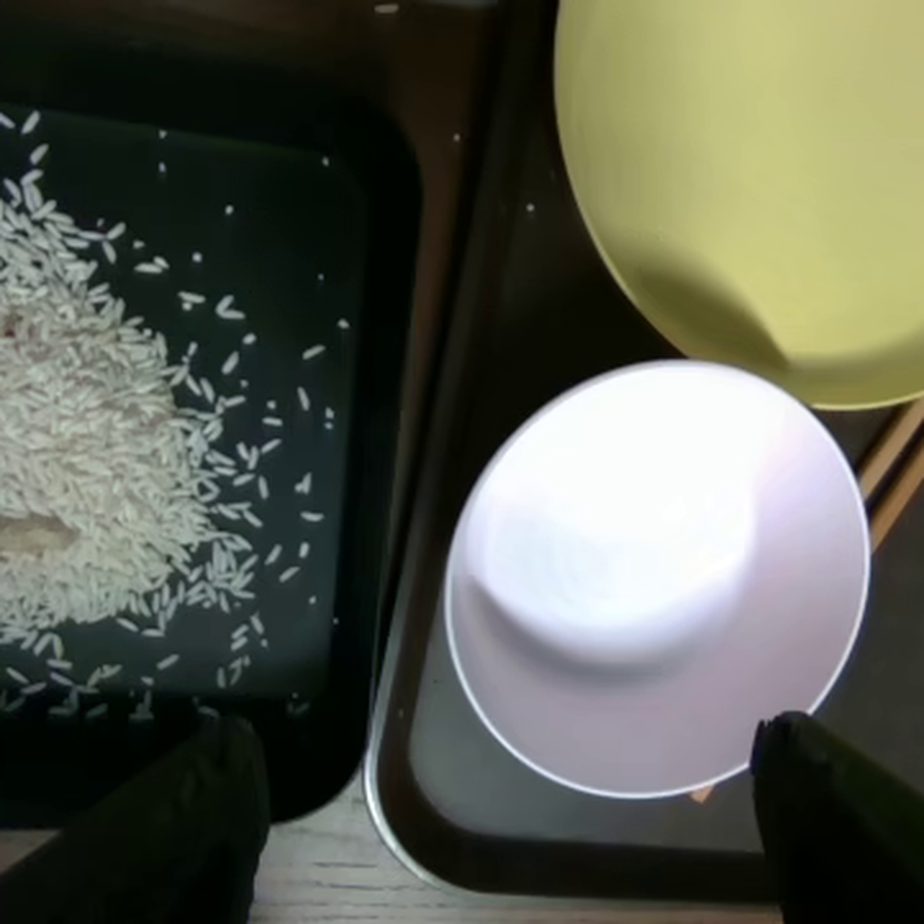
How far apart sideways are the gripper tips and the white bowl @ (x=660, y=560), and in what direction, in centimetres? Reply in plain English. Answer: 5.0 centimetres right, more or less.
Determine if the end effector, advanced 40 centimetres along its pointing direction, would still be short of the white bowl. Answer: no
